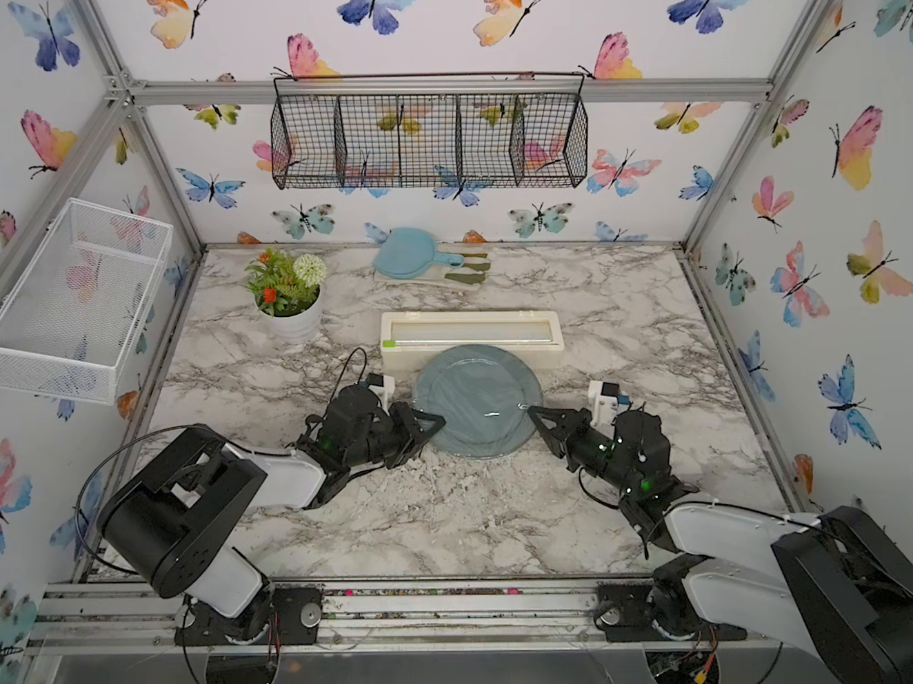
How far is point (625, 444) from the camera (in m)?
0.68
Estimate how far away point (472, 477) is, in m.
0.89
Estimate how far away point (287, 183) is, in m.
0.97
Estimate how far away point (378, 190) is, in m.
1.16
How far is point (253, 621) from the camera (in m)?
0.65
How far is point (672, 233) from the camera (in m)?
1.25
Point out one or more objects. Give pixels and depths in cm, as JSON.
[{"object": "aluminium base rail", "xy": [408, 614], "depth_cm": 76.7}, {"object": "white pot with plant", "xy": [287, 293], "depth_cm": 94.9}]
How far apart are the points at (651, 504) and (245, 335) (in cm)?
80.0
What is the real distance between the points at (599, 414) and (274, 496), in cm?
49.6
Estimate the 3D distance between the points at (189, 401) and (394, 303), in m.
0.45
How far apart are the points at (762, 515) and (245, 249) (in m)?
1.10
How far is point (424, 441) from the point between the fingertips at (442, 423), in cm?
7.7
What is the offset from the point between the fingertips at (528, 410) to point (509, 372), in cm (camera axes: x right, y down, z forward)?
-2.2, -5.6, 5.6
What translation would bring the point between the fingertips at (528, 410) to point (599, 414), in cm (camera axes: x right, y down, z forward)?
9.7, -0.8, -5.8
